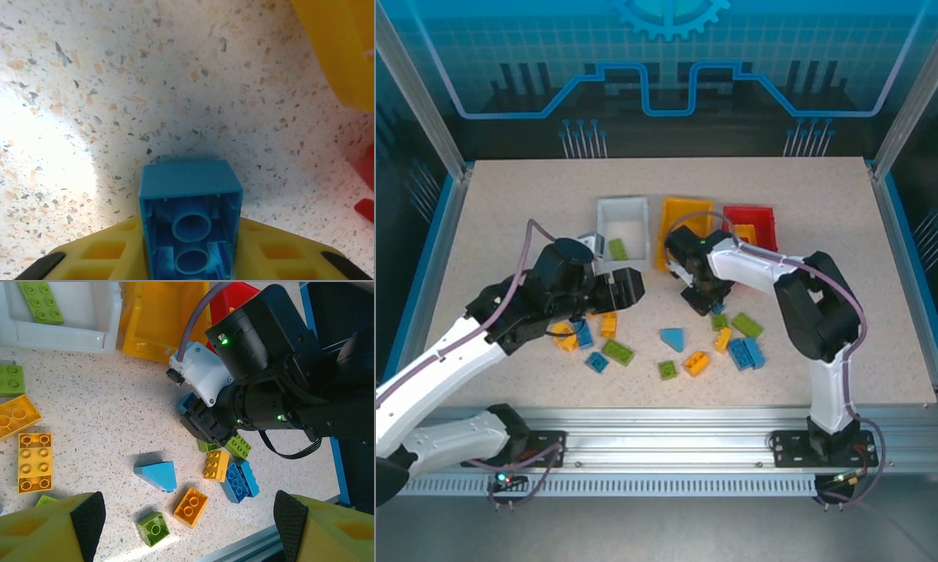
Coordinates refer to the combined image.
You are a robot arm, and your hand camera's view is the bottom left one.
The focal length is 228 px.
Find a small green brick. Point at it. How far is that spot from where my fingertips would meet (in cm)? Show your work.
Where the fingertips would meet: pixel (189, 505), depth: about 9.3 cm
Small green brick: pixel (153, 528), depth: about 30.5 cm
Forward = object depth - fingertip depth = 30.5 - 9.3 = 21.2 cm
Right of the fingertips: about -4.7 cm
Down from the fingertips: about 11.0 cm
Straight-line distance = sqrt(forward^2 + right^2 + down^2) = sqrt(21.2^2 + (-4.7)^2 + 11.0^2) = 24.3 cm
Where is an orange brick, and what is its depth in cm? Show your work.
Position in the image: (190, 507)
Edges: (182, 523), (201, 492)
Size in pixels = sqrt((201 - 182)^2 + (523 - 492)^2) = 36 px
True size: about 5.1 cm
Depth = focal length * true size / size in pixels = 228 * 5.1 / 36 = 32.3 cm
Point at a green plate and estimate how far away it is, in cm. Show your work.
Position in the image: (42, 303)
Edges: (29, 308), (53, 297)
Size in pixels = sqrt((53 - 29)^2 + (308 - 297)^2) = 26 px
True size: about 3.2 cm
Depth = focal length * true size / size in pixels = 228 * 3.2 / 26 = 28.1 cm
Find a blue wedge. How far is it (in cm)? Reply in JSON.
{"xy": [157, 476], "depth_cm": 30.5}
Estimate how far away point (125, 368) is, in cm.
34.0
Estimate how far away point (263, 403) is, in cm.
21.4
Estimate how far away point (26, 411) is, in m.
0.246
